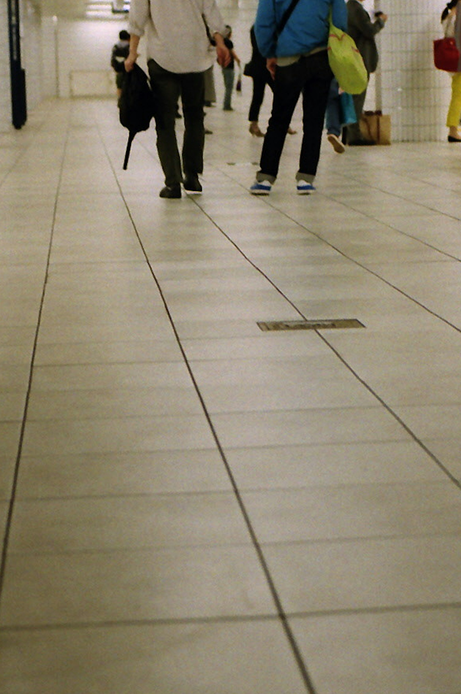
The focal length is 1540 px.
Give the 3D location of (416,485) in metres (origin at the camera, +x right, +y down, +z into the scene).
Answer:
(0.48, 0.36, 4.00)

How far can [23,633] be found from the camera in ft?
9.96

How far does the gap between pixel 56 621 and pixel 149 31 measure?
922 centimetres

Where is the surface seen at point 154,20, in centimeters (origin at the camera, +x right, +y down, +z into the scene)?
(-58, -247, 1168)

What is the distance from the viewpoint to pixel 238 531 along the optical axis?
3647mm

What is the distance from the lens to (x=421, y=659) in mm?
2845

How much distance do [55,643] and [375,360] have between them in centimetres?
284

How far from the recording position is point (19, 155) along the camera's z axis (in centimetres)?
1910

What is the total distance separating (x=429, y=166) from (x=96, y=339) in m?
9.98

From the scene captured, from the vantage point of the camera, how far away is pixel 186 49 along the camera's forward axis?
11.7 meters

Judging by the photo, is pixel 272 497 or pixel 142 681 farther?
pixel 272 497

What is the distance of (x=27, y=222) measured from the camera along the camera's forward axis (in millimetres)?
10716

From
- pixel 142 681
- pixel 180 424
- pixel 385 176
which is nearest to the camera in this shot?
pixel 142 681

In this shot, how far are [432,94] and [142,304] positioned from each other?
14.7 meters

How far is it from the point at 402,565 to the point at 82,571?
70 centimetres

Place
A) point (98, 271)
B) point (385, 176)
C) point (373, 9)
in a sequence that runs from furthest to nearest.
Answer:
point (373, 9) → point (385, 176) → point (98, 271)

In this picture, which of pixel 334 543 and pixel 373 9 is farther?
pixel 373 9

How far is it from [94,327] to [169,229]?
11.8ft

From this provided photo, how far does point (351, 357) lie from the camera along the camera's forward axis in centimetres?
569

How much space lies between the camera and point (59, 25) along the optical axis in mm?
66623

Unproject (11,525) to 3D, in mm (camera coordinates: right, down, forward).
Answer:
(-526, 430, 3740)

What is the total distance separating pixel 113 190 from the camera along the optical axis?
42.9 feet

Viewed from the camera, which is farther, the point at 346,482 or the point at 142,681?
the point at 346,482
